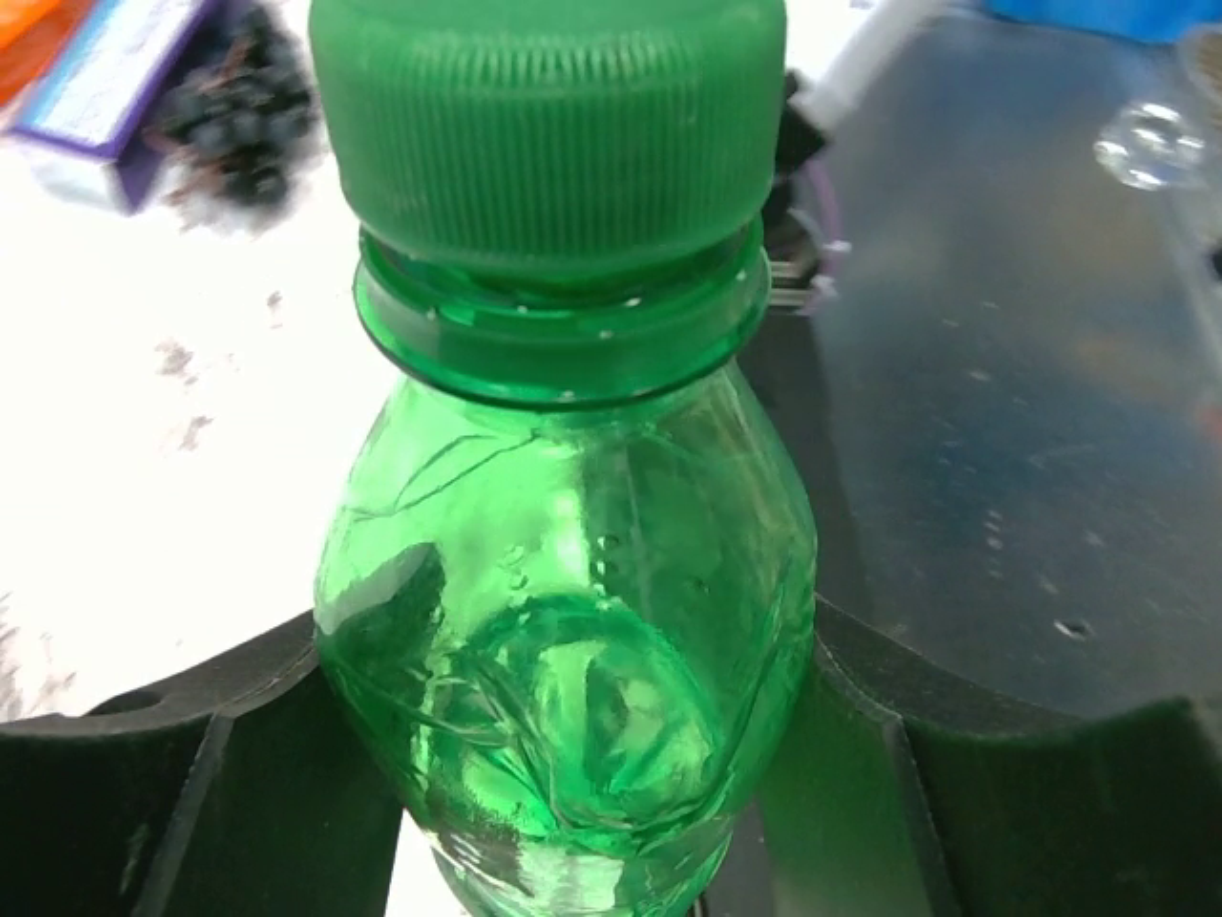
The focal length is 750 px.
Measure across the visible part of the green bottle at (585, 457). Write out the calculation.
Physical size ≈ 5.3 cm
Endpoints: (358, 459), (786, 456)
Size in the image = √((786 - 358)² + (459 - 456)²) = 428 px
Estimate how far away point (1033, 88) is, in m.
0.637
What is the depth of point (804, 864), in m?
0.091
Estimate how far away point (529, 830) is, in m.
0.087
